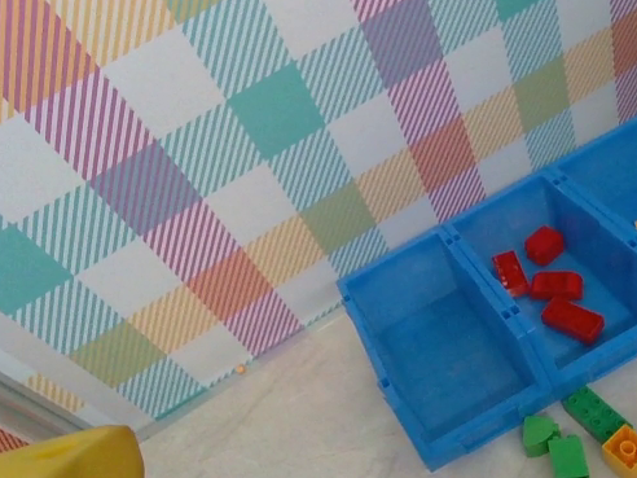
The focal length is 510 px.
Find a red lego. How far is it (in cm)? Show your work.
Location: (562, 315)
Opposite edges: (546, 307), (600, 333)
Size in the image = √((600 - 546)² + (333 - 307)²) = 60 px
Actual size ≈ 6.7 cm
Depth = focal length × actual size / size in the image = 510 × 6.7 / 60 = 57.0 cm
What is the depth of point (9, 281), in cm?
56.9
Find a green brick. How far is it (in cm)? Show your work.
Location: (540, 426)
Opposite edges: (541, 416), (541, 454)
Size in the image = 454 - 416 = 38 px
Actual size ≈ 3.7 cm
Depth = focal length × actual size / size in the image = 510 × 3.7 / 38 = 49.7 cm
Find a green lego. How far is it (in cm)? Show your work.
Location: (569, 459)
Opposite edges: (553, 466), (585, 459)
Size in the image = √((585 - 553)² + (466 - 459)²) = 33 px
Actual size ≈ 3.0 cm
Depth = focal length × actual size / size in the image = 510 × 3.0 / 33 = 46.4 cm
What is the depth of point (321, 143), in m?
0.64
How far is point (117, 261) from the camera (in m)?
0.61
